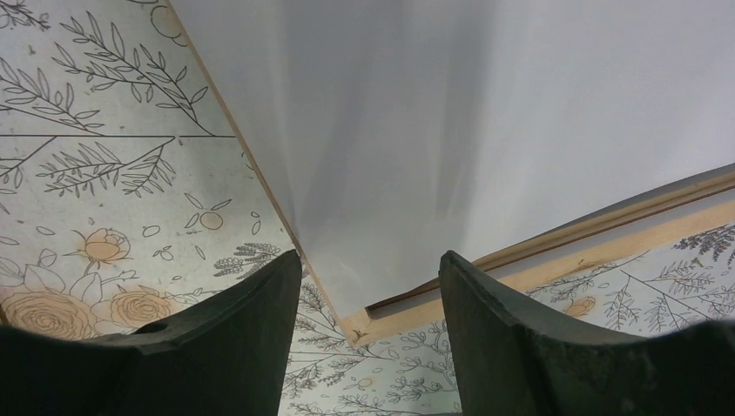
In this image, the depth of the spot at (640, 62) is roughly 5.9 inches.
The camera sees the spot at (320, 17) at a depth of 4.9 inches.
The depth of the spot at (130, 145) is 5.5 inches.
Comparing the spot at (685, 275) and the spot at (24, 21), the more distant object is the spot at (685, 275).
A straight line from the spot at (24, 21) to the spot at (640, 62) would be 8.6 inches long.
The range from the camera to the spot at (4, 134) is 5.2 inches.
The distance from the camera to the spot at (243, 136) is 5.5 inches.
